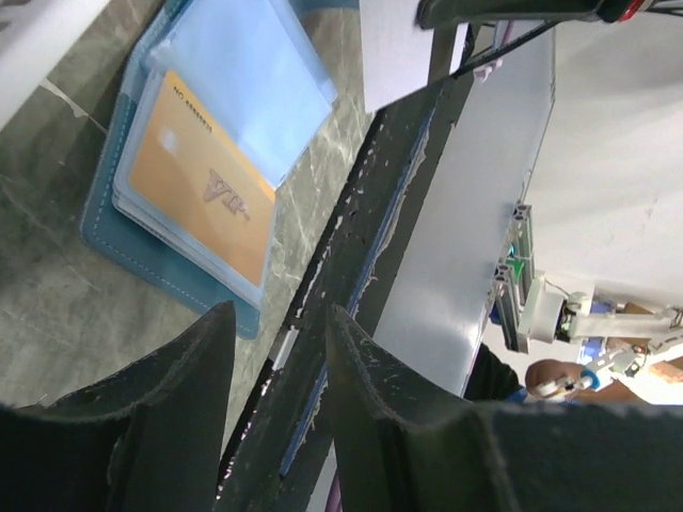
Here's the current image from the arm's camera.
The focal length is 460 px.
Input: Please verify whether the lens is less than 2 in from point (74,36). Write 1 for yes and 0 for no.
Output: 0
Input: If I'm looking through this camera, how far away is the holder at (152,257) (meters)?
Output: 0.153 m.
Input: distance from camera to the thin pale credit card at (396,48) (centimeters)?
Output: 20.2 cm.
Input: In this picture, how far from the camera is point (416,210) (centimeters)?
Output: 43.0 cm.
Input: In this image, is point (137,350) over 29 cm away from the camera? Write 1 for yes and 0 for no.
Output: 0
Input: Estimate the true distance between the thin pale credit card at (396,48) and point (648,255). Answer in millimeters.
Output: 1952 mm.
